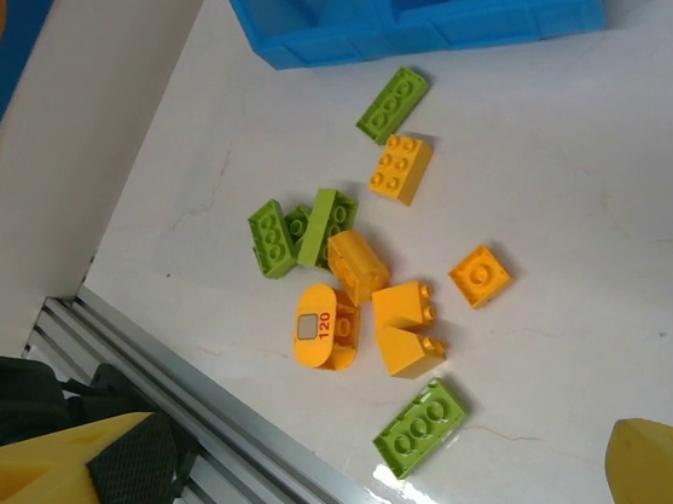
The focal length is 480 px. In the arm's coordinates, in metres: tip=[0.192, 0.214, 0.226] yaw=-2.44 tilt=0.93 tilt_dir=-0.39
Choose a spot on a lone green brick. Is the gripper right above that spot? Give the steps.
Lone green brick: at (421, 428)
Where the gripper would land: (584, 433)
Offset right in the picture ≈ -0.100 m
Offset up in the picture ≈ 0.002 m
Picture right, in the arm's axes = (cos(yaw), sin(yaw)) = (cos(-2.44), sin(-2.44)) = (-0.764, -0.645)
Picture up, in the arm's axes = (-sin(yaw), cos(yaw)) = (0.645, -0.764)
Move = offset right × picture right + offset up × picture up = -0.100 × (-0.764, -0.645) + 0.002 × (0.645, -0.764) = (0.078, 0.063) m
New position = tip + move = (0.192, 0.214) + (0.078, 0.063) = (0.270, 0.277) m
Distance to move = √(0.078² + 0.063²) = 0.100 m
Lined up (within 0.02 m)? 0.100 ≥ 0.02, so no
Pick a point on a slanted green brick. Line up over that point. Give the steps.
Slanted green brick: at (393, 104)
Where the gripper would land: (584, 433)
Offset right in the picture ≈ -0.118 m
Offset up in the picture ≈ 0.259 m
Picture right, in the arm's axes = (cos(yaw), sin(yaw)) = (cos(-2.44), sin(-2.44)) = (-0.764, -0.645)
Picture up, in the arm's axes = (-sin(yaw), cos(yaw)) = (0.645, -0.764)
Move = offset right × picture right + offset up × picture up = -0.118 × (-0.764, -0.645) + 0.259 × (0.645, -0.764) = (0.257, -0.122) m
New position = tip + move = (0.192, 0.214) + (0.257, -0.122) = (0.449, 0.092) m
Distance to move = √(0.257² + (-0.122)²) = 0.284 m
Lined up before moving (within 0.02 m)? 0.284 ≥ 0.02, so no
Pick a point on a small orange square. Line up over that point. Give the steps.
Small orange square: at (480, 274)
Where the gripper would land: (584, 433)
Offset right in the picture ≈ -0.052 m
Offset up in the picture ≈ 0.100 m
Picture right, in the arm's axes = (cos(yaw), sin(yaw)) = (cos(-2.44), sin(-2.44)) = (-0.764, -0.645)
Picture up, in the arm's axes = (-sin(yaw), cos(yaw)) = (0.645, -0.764)
Move = offset right × picture right + offset up × picture up = -0.052 × (-0.764, -0.645) + 0.100 × (0.645, -0.764) = (0.104, -0.043) m
New position = tip + move = (0.192, 0.214) + (0.104, -0.043) = (0.296, 0.171) m
Distance to move = √(0.104² + (-0.043)²) = 0.113 m
Lined up before moving (within 0.02 m)? 0.113 ≥ 0.02, so no
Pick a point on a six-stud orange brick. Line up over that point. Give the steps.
Six-stud orange brick: at (401, 168)
Where the gripper would land: (584, 433)
Offset right in the picture ≈ -0.102 m
Offset up in the picture ≈ 0.187 m
Picture right, in the arm's axes = (cos(yaw), sin(yaw)) = (cos(-2.44), sin(-2.44)) = (-0.764, -0.645)
Picture up, in the arm's axes = (-sin(yaw), cos(yaw)) = (0.645, -0.764)
Move = offset right × picture right + offset up × picture up = -0.102 × (-0.764, -0.645) + 0.187 × (0.645, -0.764) = (0.199, -0.077) m
New position = tip + move = (0.192, 0.214) + (0.199, -0.077) = (0.391, 0.137) m
Distance to move = √(0.199² + (-0.077)²) = 0.213 m
Lined up before moving (within 0.02 m)? 0.213 ≥ 0.02, so no
